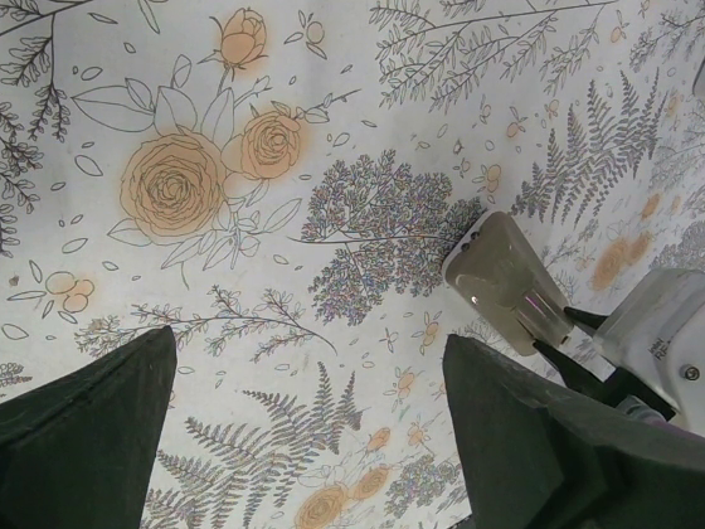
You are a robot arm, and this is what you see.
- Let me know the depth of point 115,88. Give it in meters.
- It's about 0.166 meters away.
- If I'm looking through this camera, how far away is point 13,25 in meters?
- The depth is 0.144 meters.
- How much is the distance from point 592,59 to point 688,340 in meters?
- Approximately 0.191 meters.
